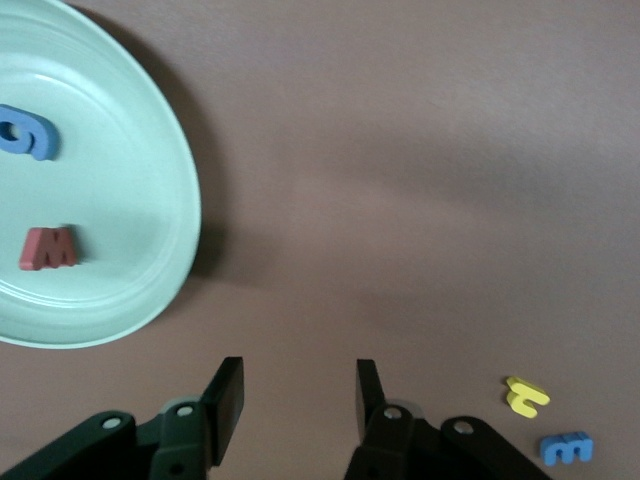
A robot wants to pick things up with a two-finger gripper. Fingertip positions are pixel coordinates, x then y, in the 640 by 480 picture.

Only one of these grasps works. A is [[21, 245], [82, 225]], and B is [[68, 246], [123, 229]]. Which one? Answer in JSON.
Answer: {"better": "A", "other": "finger_hits_object"}

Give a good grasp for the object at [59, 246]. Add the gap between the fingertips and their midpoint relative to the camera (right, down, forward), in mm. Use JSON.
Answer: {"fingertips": [[48, 198], [63, 287]], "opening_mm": 57, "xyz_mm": [-159, 0, 229]}

